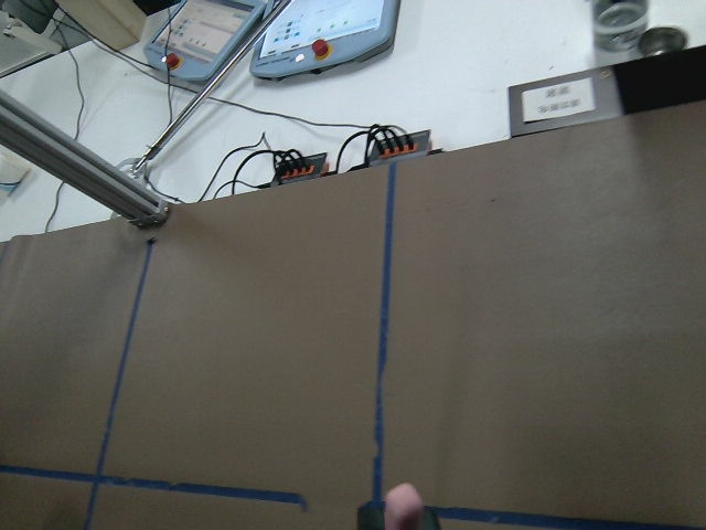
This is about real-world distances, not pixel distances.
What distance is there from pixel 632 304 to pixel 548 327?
0.251 feet

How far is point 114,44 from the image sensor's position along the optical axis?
1.310 meters

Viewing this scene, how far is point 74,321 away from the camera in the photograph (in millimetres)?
803

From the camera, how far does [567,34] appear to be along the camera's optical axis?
2.424 ft

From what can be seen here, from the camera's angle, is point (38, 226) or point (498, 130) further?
point (38, 226)

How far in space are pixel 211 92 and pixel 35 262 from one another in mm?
473

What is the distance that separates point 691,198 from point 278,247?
46.9cm

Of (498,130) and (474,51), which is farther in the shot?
(474,51)

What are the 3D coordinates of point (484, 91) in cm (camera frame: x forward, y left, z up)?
(76.2, -19.5, 25.7)

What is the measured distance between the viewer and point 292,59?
3.114 ft

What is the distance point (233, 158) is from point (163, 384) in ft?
1.486

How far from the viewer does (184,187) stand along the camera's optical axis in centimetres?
98.0

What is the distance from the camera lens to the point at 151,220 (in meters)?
0.795

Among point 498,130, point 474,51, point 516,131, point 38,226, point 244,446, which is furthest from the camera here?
point 38,226

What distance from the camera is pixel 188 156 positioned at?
1015 mm

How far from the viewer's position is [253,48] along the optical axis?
1066 millimetres

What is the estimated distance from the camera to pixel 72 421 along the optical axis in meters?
0.720

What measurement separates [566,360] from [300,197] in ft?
1.307

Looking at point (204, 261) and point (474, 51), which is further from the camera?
point (474, 51)

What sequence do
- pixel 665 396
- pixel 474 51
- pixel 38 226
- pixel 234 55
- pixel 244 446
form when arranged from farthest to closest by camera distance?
pixel 38 226 > pixel 234 55 > pixel 474 51 > pixel 244 446 > pixel 665 396

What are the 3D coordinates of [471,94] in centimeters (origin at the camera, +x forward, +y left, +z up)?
(77.0, -17.7, 25.5)

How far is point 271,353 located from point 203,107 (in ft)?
2.129

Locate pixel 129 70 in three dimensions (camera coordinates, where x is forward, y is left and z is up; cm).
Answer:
(126.5, 55.8, 48.0)
